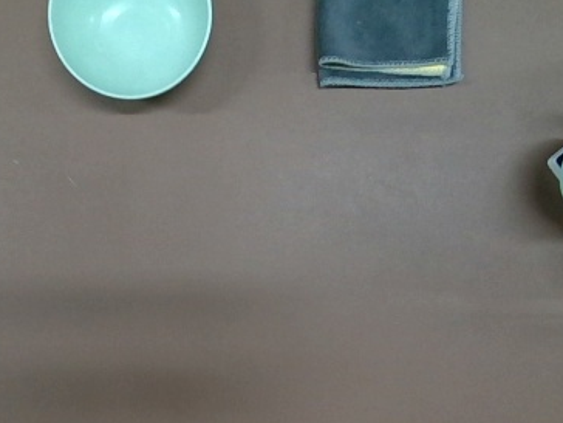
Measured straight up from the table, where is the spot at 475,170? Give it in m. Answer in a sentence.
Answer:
Its height is 0.000 metres.
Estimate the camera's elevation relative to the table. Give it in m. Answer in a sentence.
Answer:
It's 0.551 metres up.
